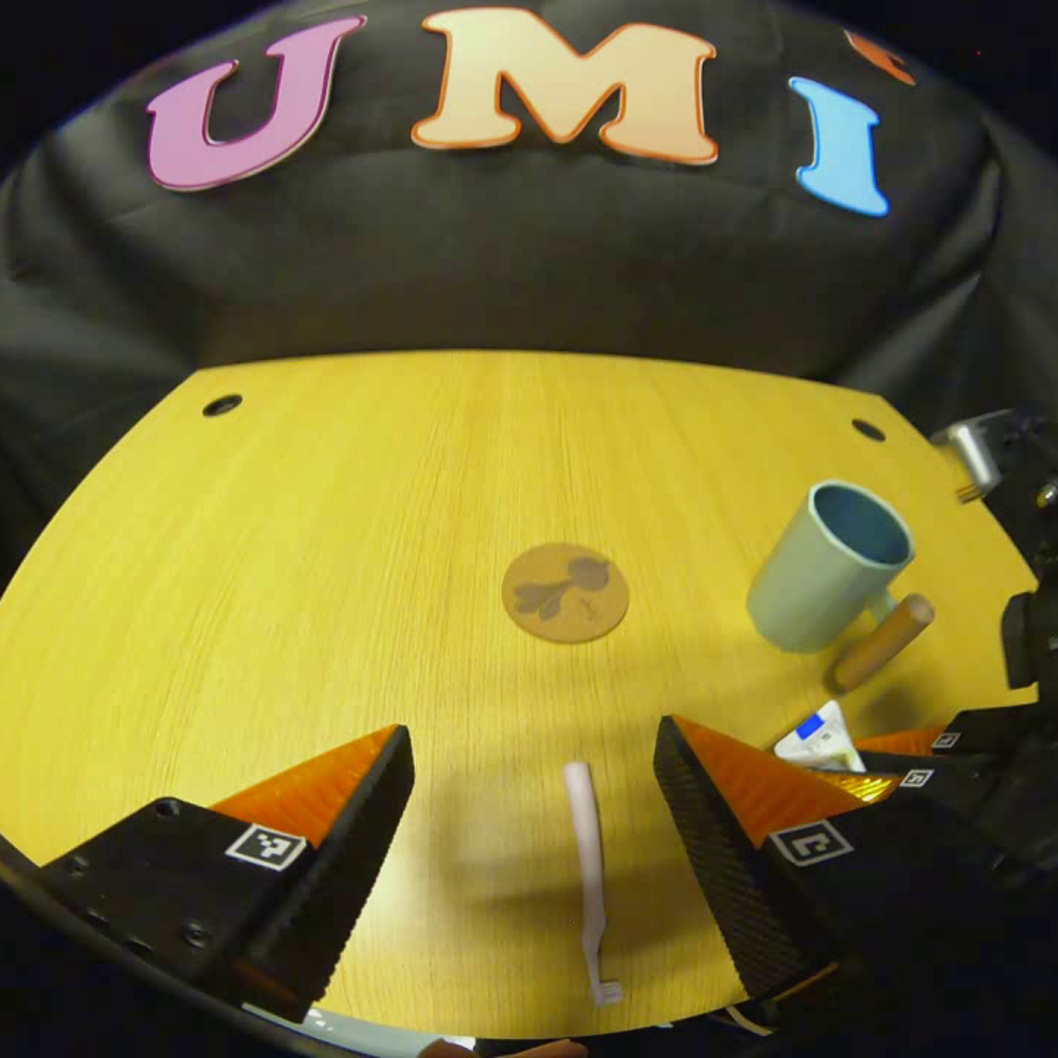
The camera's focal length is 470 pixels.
Question: Between the cup at [844, 548] and the coaster at [563, 585], which is at greater depth? Reply in plain English.
Answer: Of the cup at [844, 548] and the coaster at [563, 585], the camera is farther from the coaster.

Question: how far away is the cup at [844, 548] from the coaster at [563, 585]
Reply in plain English.
Answer: From the coaster at [563, 585] to the cup at [844, 548] it is 16.8cm.

Question: Could you tell me the width of the coaster at [563, 585]? Reply in plain English.
Answer: To fit around the coaster at [563, 585], the fingers should spread 7.9cm.

